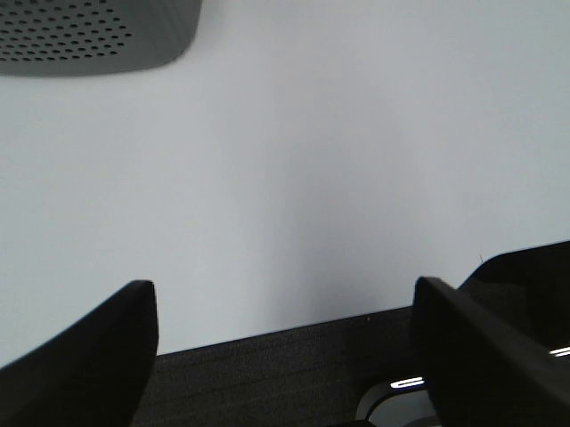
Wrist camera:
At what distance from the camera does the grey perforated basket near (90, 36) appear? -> 32.2 centimetres.
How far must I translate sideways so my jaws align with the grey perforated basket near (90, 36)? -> Left by 13.6 centimetres.
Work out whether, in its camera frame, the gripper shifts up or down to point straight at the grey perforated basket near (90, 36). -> Up.
